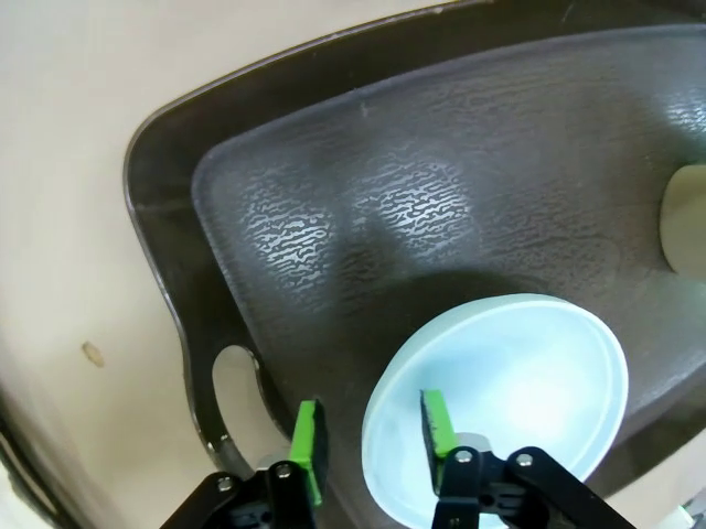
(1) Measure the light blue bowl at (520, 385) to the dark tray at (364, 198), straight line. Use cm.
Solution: roughly 10.2 centimetres
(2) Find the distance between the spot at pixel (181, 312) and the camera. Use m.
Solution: Approximately 0.151 metres.
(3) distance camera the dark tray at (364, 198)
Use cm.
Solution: The camera is 16.9 centimetres from the dark tray at (364, 198).
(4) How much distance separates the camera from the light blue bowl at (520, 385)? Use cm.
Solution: The depth is 14.8 centimetres.
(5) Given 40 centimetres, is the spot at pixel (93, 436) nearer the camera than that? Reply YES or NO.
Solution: YES
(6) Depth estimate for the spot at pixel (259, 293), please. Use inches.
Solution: It's 6.8 inches away.
